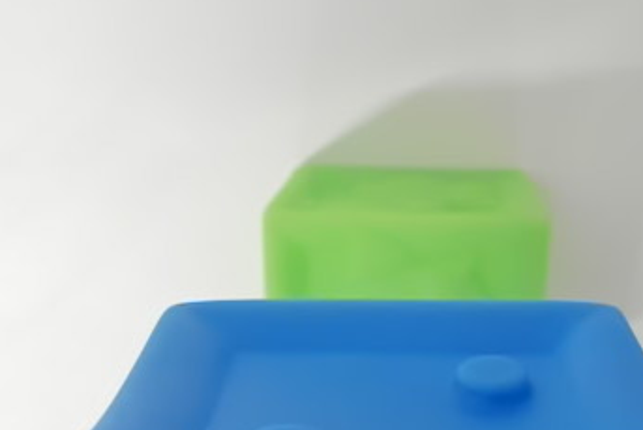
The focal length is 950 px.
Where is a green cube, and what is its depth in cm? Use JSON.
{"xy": [349, 231], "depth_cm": 17.6}
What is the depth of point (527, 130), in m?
0.222
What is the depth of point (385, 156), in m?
0.224
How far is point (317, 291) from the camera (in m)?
0.179
